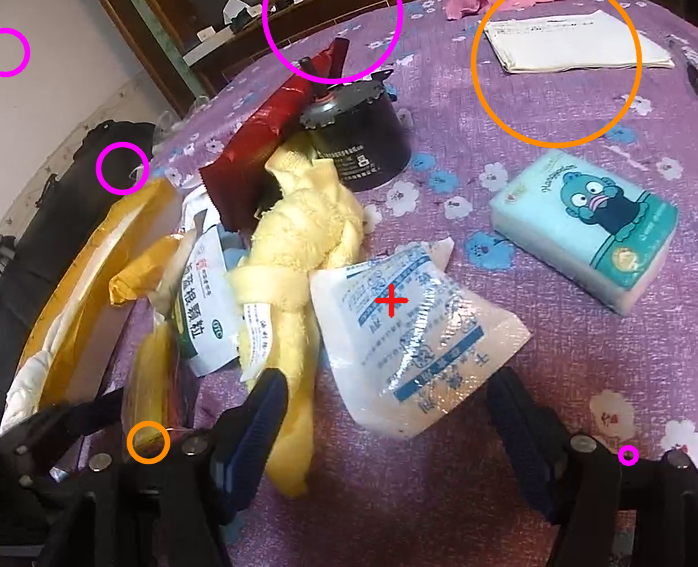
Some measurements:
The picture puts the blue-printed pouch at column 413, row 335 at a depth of 0.12 m.
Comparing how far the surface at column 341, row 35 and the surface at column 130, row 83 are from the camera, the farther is the surface at column 130, row 83.
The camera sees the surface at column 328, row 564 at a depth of 0.10 m.
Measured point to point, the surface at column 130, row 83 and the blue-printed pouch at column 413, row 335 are 2.08 m apart.
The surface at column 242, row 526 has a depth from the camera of 0.12 m.
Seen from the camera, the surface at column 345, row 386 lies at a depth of 0.13 m.
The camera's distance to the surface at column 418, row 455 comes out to 0.11 m.
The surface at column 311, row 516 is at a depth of 0.11 m.
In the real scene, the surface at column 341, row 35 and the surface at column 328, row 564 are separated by 0.72 m, point to point.
